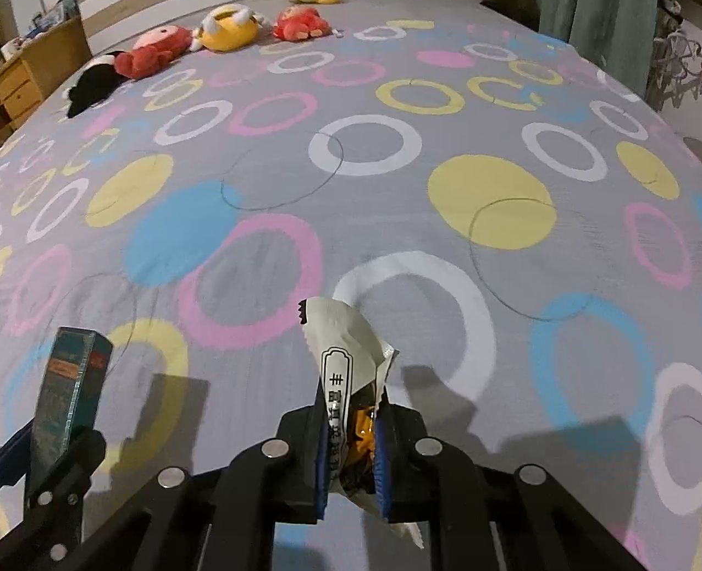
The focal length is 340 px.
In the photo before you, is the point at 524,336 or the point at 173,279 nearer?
the point at 524,336

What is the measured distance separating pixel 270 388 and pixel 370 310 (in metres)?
0.07

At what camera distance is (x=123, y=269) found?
232 mm

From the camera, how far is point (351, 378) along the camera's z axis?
9.8 centimetres

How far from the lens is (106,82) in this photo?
1.817 ft

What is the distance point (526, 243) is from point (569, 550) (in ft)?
0.72

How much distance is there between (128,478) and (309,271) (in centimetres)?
17.8

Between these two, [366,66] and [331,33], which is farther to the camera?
[331,33]

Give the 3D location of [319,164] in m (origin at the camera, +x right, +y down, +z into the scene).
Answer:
(-0.028, -0.107, 0.284)

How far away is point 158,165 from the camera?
31.3cm

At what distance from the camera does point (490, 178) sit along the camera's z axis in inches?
10.41

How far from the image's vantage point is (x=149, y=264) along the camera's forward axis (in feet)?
0.76

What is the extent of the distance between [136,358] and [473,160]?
314mm

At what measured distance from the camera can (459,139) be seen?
30.0 centimetres

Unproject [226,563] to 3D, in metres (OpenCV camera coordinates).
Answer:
(-0.020, 0.044, 0.038)

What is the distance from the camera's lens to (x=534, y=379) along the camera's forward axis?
0.17 metres

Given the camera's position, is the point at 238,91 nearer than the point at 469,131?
No

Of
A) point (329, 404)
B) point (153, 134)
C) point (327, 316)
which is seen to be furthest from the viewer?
point (153, 134)

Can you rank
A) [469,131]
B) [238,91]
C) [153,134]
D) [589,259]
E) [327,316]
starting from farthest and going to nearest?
[238,91] > [153,134] > [469,131] > [589,259] > [327,316]

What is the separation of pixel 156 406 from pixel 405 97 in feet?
1.29

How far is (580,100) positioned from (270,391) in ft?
1.83

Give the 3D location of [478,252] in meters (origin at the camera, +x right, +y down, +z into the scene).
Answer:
(0.087, -0.023, 0.221)

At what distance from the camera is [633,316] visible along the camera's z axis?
183 mm
